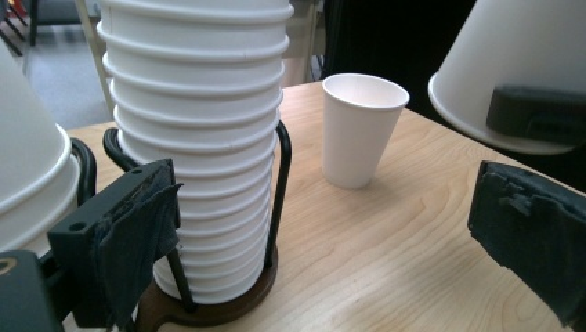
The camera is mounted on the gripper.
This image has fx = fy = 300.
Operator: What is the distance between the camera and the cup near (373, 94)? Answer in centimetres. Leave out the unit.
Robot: 34.4
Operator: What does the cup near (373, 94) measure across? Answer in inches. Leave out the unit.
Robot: 2.7
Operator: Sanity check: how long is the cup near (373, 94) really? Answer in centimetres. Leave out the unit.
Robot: 12.5
